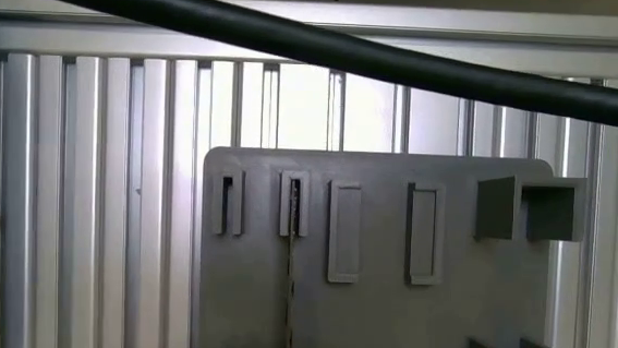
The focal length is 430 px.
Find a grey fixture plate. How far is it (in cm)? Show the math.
Location: (247, 330)
Edges: (194, 310), (544, 324)
Size in pixels = sqrt((544 - 194)^2 + (324 - 310)^2) = 350 px
Real size: about 21.2 cm
Depth = focal length * real size / size in pixels = 430 * 21.2 / 350 = 26.0 cm
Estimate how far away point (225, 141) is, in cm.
25.5
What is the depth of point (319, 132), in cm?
25.6
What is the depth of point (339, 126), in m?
0.258
